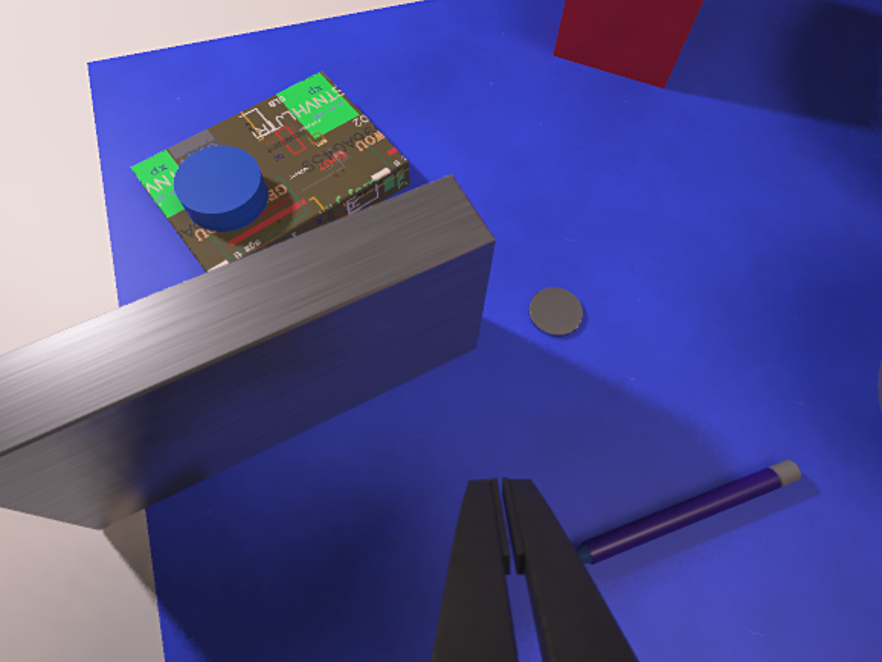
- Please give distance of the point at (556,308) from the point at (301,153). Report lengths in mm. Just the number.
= 121
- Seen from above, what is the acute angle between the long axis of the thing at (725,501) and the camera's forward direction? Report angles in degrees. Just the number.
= 68
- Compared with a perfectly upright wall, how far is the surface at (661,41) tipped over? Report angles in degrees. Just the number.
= 0
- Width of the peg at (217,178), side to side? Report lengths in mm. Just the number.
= 32
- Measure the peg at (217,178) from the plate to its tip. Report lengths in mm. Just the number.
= 11
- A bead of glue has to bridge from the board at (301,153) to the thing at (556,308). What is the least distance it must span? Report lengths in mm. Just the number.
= 74
